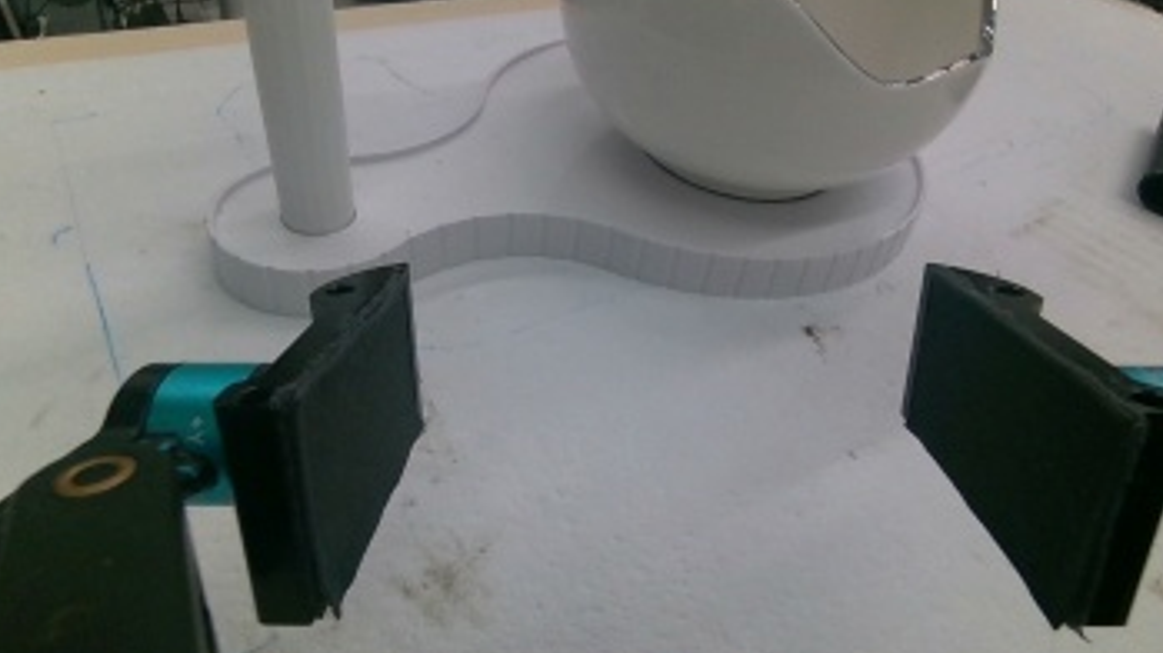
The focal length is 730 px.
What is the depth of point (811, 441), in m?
0.183
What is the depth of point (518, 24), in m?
0.362
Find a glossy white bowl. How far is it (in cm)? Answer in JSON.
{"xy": [778, 24], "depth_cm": 17.5}
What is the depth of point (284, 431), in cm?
6.9
